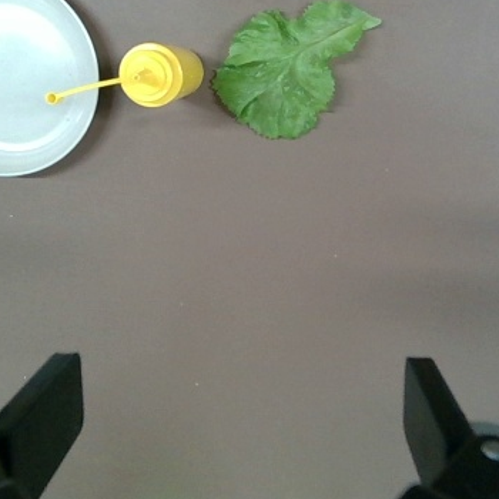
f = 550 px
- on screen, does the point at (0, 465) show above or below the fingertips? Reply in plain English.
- In the frame, the point at (0, 465) is below the fingertips.
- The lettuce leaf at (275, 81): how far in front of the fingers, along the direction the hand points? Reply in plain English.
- To be level with the lettuce leaf at (275, 81), the gripper must still advance 38.9 centimeters.
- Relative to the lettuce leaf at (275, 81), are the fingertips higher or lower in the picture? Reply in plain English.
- In the picture, the fingertips appear lower than the lettuce leaf at (275, 81).
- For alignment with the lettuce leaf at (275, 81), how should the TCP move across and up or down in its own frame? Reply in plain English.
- In the tool frame, pointing the fingers straight at the lettuce leaf at (275, 81) calls for a shift of 0.6 centimeters right and 10.1 centimeters up.
